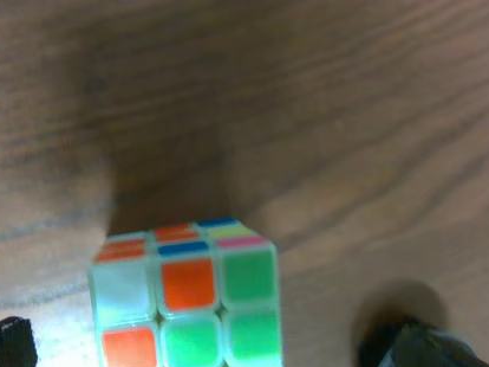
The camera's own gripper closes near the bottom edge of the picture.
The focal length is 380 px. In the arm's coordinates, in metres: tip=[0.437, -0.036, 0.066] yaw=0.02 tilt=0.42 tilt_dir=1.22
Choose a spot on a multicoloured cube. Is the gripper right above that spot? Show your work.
Multicoloured cube: at (184, 277)
Going straight down, the gripper lands at: (198, 326)
Error right in the picture: about -0.005 m
Error up in the picture: about 0.015 m
Picture right, in the arm's axes = (cos(yaw), sin(yaw)) = (cos(0.02), sin(0.02)) = (1.000, 0.020)
Picture up, in the arm's axes = (-sin(yaw), cos(yaw)) = (-0.020, 1.000)
Move = error right * picture right + error up * picture up = -0.005 * (1.000, 0.020) + 0.015 * (-0.020, 1.000) = (-0.005, 0.015) m
Target = tip + move = (0.437, -0.036) + (-0.005, 0.015) = (0.432, -0.021) m
Length of the move = sqrt((-0.005)^2 + 0.015^2) = 0.016 m
Lined up (within 0.02 m)? 0.016 < 0.02, so yes
